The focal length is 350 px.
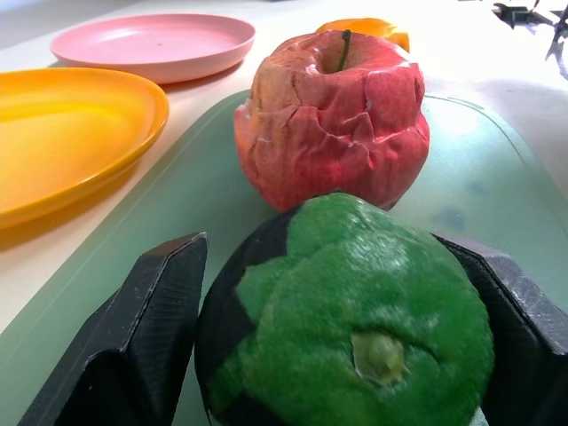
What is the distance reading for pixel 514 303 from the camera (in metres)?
0.06

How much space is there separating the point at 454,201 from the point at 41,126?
0.26 meters

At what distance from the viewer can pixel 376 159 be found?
0.367 ft

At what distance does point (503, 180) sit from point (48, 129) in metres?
0.28

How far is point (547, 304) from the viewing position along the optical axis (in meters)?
0.06

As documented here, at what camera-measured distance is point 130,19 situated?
15.58 inches

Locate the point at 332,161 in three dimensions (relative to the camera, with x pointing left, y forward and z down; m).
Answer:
(-0.016, 0.113, -0.017)

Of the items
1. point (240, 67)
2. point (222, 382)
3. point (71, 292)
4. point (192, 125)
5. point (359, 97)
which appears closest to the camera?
point (222, 382)

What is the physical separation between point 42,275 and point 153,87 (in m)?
0.14

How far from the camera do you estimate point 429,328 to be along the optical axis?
0.192ft

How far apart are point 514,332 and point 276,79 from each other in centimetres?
9.8

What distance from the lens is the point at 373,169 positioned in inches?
4.44

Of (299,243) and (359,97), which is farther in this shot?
(359,97)

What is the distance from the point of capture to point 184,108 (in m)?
0.26

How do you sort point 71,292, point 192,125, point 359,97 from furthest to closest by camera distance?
point 192,125, point 71,292, point 359,97

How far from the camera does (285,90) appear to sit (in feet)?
0.38

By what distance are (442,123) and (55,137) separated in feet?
0.83

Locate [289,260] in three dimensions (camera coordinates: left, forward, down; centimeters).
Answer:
(-0.1, 6.5, 0.8)

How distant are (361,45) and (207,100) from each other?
170mm

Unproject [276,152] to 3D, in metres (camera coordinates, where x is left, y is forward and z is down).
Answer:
(0.003, 0.120, -0.021)

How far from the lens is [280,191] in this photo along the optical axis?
126 millimetres

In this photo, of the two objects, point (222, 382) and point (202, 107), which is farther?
point (202, 107)

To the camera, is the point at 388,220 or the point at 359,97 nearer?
the point at 388,220
